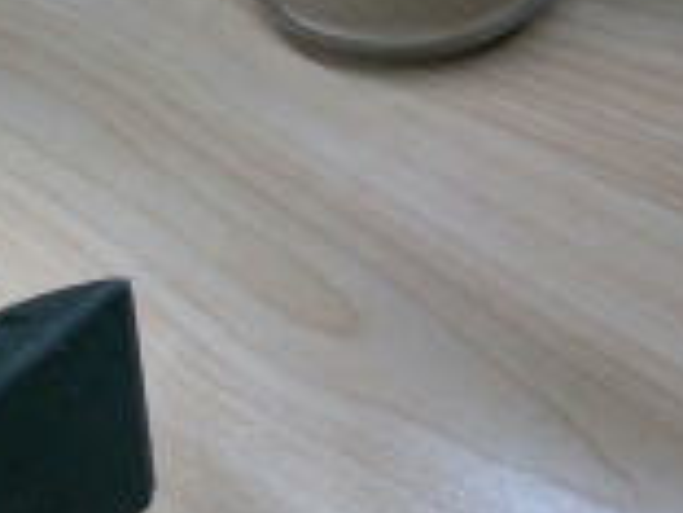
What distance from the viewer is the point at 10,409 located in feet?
0.231

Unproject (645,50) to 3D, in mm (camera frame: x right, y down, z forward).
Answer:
(48, -33, 145)

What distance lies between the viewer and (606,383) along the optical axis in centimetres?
10.8

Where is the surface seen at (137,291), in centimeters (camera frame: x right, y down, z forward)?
(-2.5, 0.4, 12.7)

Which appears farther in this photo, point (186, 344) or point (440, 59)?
point (440, 59)

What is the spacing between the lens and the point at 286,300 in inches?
4.84

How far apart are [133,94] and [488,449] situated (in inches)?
3.18

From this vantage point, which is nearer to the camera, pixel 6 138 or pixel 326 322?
pixel 326 322

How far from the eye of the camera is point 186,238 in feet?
0.431

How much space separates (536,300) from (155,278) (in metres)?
0.049

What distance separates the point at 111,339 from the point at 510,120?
7.6 centimetres

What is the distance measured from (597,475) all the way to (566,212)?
1.52 inches

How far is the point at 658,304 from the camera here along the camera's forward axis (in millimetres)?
114

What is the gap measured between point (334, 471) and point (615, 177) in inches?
2.21

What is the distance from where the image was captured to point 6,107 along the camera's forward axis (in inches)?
6.03

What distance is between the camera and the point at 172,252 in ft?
0.427

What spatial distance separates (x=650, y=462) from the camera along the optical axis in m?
0.101

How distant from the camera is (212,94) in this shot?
0.492ft

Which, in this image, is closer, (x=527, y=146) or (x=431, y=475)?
(x=431, y=475)

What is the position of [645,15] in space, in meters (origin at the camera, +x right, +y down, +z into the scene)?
(0.050, -0.040, 0.150)
